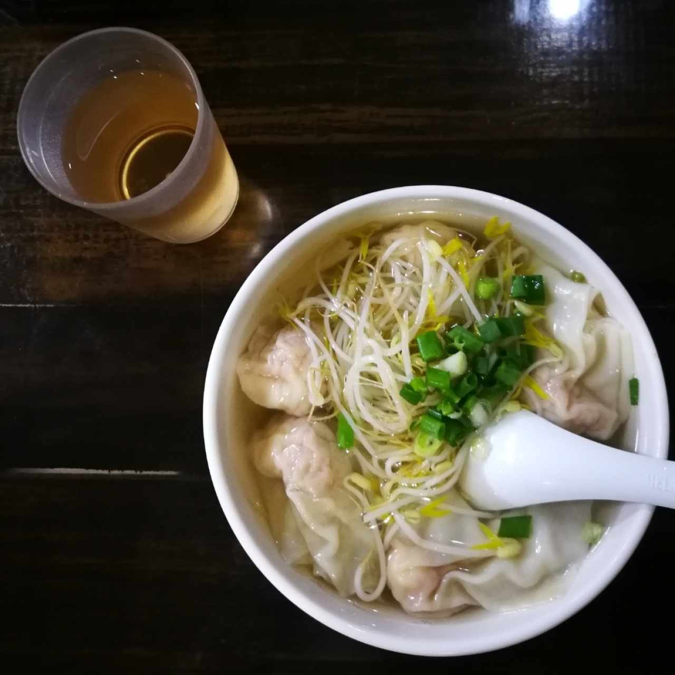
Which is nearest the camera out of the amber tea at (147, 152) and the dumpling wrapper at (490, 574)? Going with the dumpling wrapper.
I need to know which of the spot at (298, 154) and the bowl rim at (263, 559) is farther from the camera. The spot at (298, 154) sits farther back.
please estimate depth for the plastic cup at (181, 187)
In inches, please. The depth is 16.1in.
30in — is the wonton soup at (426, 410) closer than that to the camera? Yes
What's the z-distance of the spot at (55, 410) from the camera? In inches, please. Depth: 17.8in.
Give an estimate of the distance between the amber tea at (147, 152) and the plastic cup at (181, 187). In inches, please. Best guess: 2.1in.
